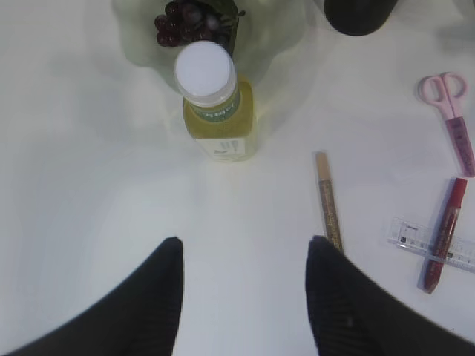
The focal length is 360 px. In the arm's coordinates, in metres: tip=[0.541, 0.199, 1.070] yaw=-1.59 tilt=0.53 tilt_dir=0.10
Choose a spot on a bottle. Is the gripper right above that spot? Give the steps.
Bottle: at (218, 99)
Going straight down, the gripper lands at: (258, 233)
Error right in the picture ≈ -0.025 m
Error up in the picture ≈ 0.095 m
Picture right, in the arm's axes = (cos(yaw), sin(yaw)) = (cos(-1.59), sin(-1.59)) = (-0.019, -1.000)
Picture up, in the arm's axes = (-sin(yaw), cos(yaw)) = (1.000, -0.019)
Move = error right · picture right + error up · picture up = -0.025 · (-0.019, -1.000) + 0.095 · (1.000, -0.019) = (0.095, 0.023) m
Target = tip + move = (0.541, 0.199) + (0.095, 0.023) = (0.636, 0.222) m
Distance to move = √(0.095² + 0.023²) = 0.098 m
Lined up (within 0.02 m)? 0.098 ≥ 0.02, so no
